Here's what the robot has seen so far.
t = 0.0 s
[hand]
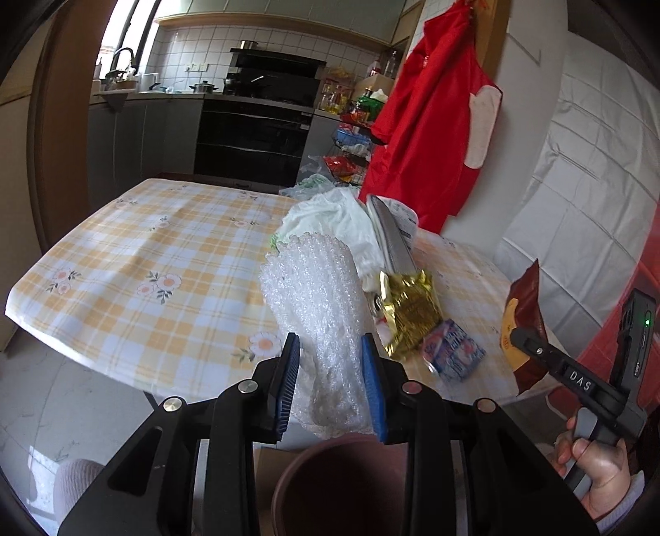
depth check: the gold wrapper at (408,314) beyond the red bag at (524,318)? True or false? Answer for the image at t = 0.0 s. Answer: true
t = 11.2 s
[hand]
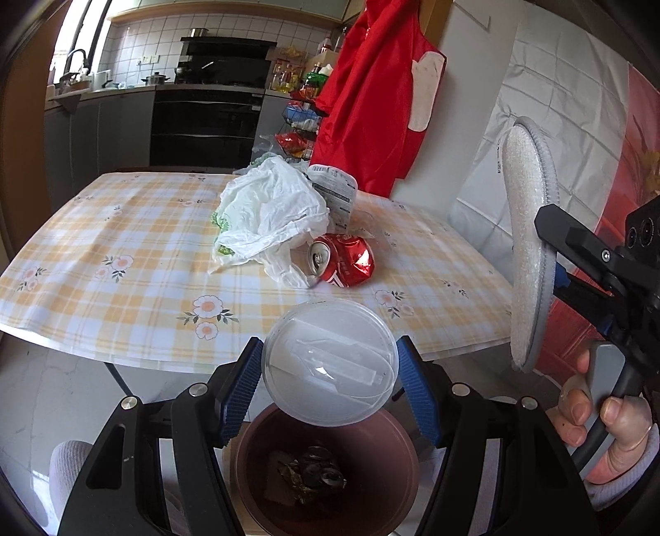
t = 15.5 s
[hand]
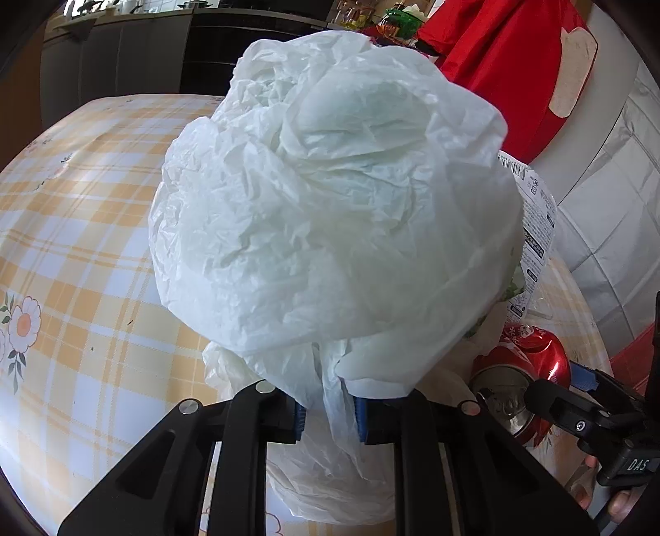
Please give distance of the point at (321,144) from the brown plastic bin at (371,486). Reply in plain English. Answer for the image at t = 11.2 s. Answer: It comes to 1079 millimetres.
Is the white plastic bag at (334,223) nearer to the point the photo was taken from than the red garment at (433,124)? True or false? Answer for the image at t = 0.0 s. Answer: true
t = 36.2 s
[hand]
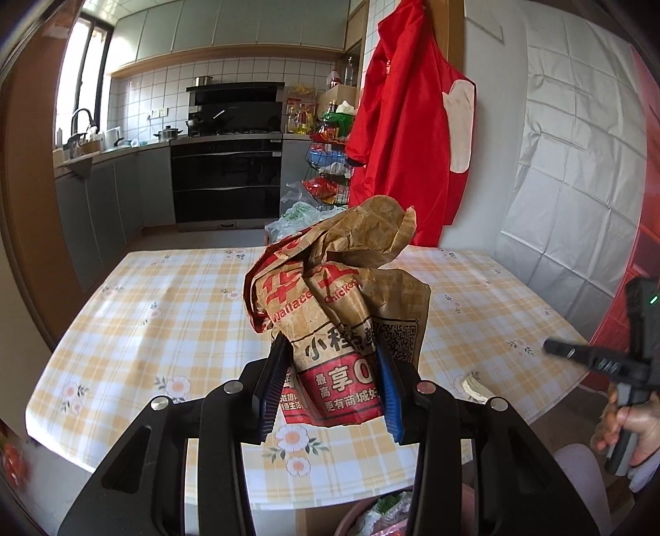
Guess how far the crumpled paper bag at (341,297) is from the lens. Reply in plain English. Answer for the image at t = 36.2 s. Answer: It's 122 millimetres away.
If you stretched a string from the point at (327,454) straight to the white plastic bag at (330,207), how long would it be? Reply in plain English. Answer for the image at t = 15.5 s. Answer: approx 86 millimetres
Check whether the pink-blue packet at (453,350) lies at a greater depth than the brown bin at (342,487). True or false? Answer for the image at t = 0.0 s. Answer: false
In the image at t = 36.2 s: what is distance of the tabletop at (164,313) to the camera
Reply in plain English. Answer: Looks like 405 millimetres.
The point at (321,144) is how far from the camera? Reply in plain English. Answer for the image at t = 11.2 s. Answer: About 911 millimetres from the camera.
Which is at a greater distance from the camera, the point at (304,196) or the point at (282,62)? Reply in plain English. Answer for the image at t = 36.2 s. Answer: I'd go with the point at (282,62).
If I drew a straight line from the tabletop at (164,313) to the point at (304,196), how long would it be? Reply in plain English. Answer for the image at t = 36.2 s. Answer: Looks like 1232 millimetres.
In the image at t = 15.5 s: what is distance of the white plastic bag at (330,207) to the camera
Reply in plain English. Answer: 64 millimetres.
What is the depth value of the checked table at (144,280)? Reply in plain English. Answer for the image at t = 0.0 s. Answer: Close to 298 millimetres.
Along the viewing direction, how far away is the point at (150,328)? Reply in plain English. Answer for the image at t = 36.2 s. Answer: Roughly 362 millimetres from the viewpoint.
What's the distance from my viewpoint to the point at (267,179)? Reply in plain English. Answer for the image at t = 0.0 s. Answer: Around 1979 millimetres.
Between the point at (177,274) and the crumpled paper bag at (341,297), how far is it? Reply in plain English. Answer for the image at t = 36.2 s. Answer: Close to 531 millimetres.
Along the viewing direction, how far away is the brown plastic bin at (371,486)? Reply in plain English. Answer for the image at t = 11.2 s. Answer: Maybe 352 millimetres.
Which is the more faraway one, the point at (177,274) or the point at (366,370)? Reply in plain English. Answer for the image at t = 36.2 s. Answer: The point at (177,274) is further.
